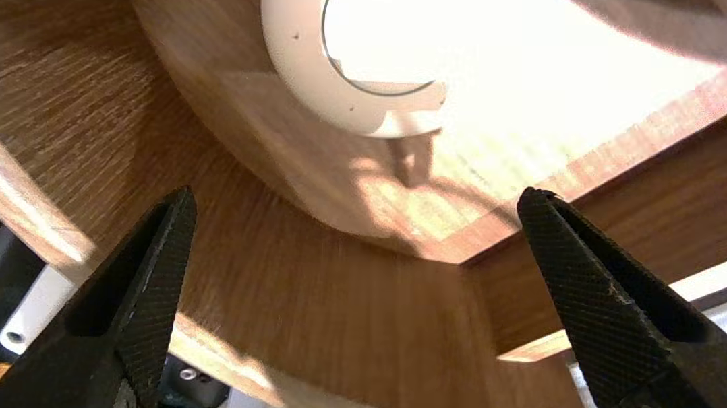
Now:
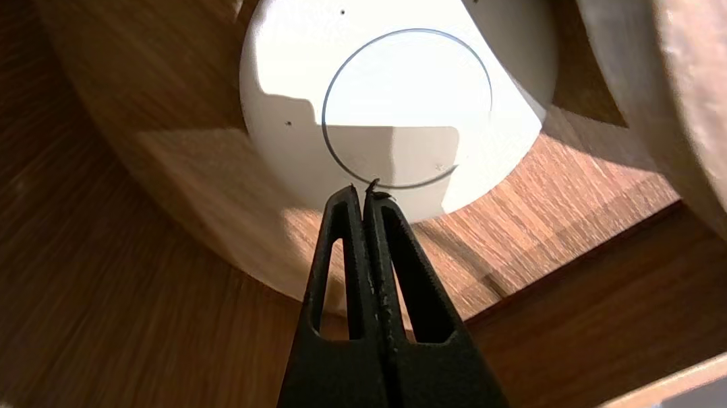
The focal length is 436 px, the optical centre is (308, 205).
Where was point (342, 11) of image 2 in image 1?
out of view
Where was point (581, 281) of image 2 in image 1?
[593, 213]
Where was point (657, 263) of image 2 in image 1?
[667, 191]
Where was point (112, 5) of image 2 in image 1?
out of view
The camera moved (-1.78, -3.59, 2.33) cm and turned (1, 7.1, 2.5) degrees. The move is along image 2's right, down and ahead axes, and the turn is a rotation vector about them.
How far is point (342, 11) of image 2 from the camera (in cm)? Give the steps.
Match in image 1: out of view, so can't triangulate
Depth by eye ≈ 11.0 cm
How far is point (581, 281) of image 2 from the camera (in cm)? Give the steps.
Match in image 1: (593, 213)
Lens distortion: small
Without the rotation = (593, 213) rotated by (-1, -7.1, -2.5) degrees = (522, 209)
Parallax in y = 209 - 281 = -72 px
Pixels from centre = 209 - 205 = 4 px
Depth = (focal length × move down - pixels from centre × move ahead) / parallax = (436 × (-3.59) - 4 × 2.33) / (-72) = (-1565.24 - 9.32) / (-72) = -1574.56 / (-72) = 21.9 cm
